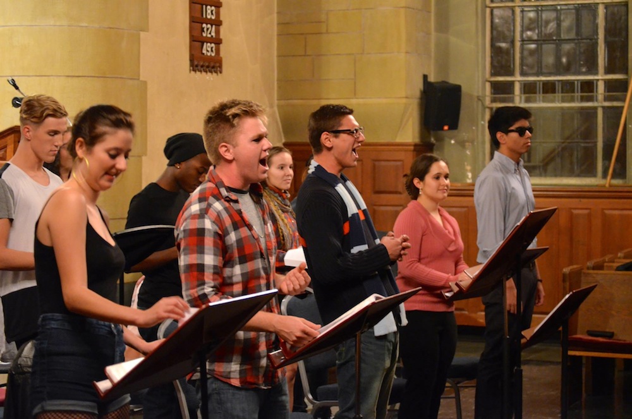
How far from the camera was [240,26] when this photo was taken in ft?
41.7

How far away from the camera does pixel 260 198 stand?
4.31m

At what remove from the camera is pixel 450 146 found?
45.3 feet

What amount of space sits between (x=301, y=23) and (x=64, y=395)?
34.6ft

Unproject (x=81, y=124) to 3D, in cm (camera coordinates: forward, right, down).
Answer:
(370, -60, -22)

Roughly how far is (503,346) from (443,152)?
7468 millimetres

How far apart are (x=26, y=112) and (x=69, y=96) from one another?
5.01 metres

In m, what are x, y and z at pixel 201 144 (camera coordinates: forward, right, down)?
(6.32, -0.50, -0.28)

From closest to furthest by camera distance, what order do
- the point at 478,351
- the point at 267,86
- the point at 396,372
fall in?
the point at 396,372, the point at 478,351, the point at 267,86

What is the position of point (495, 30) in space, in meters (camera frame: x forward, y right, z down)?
(13.97, 1.73, -1.73)

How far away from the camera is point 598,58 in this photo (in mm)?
13480

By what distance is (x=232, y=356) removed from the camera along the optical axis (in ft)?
13.1

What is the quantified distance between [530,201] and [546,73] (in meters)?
6.36

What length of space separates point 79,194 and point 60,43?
271 inches

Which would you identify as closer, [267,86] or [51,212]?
[51,212]

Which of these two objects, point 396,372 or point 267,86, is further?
point 267,86

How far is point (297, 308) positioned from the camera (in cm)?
639

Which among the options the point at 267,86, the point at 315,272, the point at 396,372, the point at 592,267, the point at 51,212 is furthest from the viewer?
the point at 267,86

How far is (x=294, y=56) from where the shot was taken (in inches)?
548

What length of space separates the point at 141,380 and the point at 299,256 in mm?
2331

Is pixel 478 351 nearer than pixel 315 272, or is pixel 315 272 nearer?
pixel 315 272

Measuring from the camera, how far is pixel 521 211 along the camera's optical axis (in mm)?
7404

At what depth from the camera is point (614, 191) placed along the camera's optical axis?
39.1 feet
